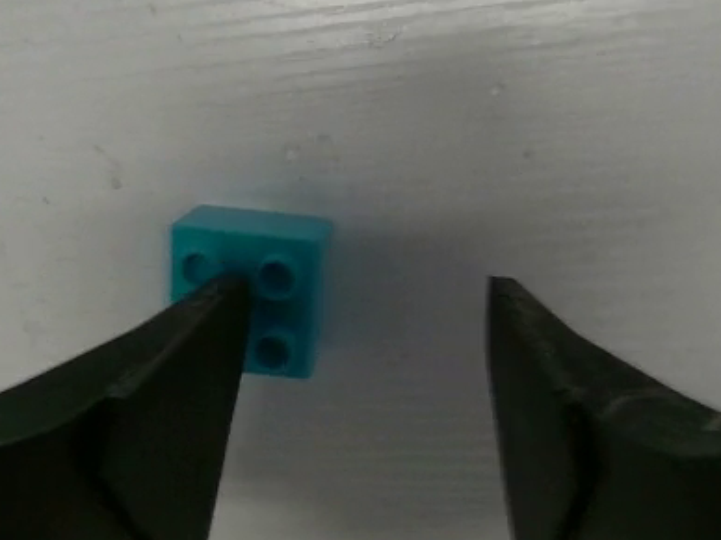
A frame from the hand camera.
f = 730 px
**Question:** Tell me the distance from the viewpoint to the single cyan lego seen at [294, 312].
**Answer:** ~0.151 m.

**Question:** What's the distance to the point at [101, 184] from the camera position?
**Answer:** ~0.168 m.

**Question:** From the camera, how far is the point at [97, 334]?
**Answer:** ~0.180 m.

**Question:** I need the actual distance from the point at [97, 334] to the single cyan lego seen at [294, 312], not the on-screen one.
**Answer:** ~0.058 m.

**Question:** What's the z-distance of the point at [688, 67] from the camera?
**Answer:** ~0.149 m.

